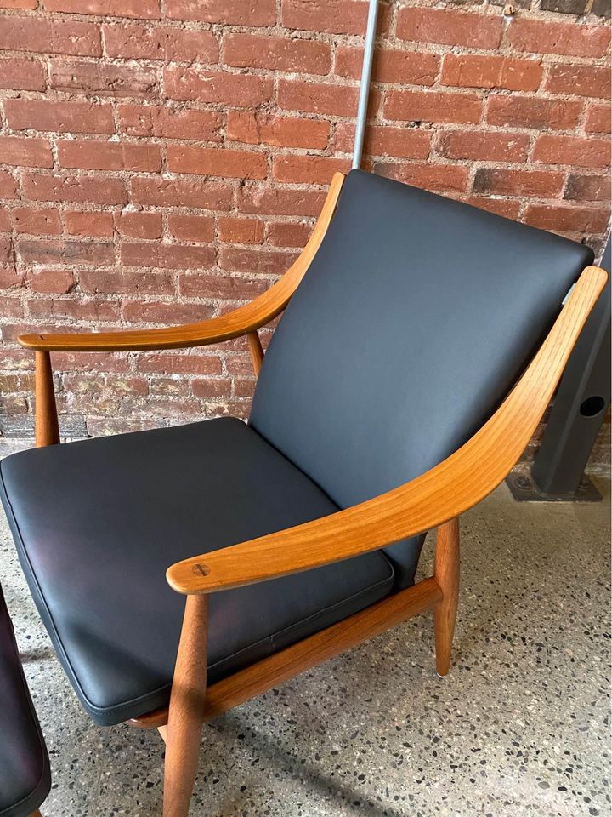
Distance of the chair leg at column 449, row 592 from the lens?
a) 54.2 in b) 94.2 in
a
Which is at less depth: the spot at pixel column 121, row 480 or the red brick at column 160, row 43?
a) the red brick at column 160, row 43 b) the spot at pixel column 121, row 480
b
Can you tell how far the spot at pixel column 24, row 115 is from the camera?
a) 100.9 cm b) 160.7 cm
b
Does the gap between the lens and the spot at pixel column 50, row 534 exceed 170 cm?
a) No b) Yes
a
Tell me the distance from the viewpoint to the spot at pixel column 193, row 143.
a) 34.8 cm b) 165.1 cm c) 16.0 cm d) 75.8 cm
b
